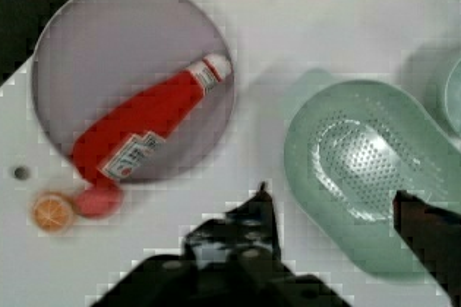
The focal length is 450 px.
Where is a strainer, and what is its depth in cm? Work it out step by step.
Position in the image: (379, 176)
Opposite edges: (322, 228), (435, 124)
Size in the image = sqrt((435 - 322)^2 + (228 - 124)^2) = 154 px
True size: about 17.6 cm
Depth = focal length * true size / size in the image = 450 * 17.6 / 154 = 51.4 cm
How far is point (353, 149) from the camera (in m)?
0.550
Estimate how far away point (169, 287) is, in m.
0.095
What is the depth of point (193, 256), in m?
0.112
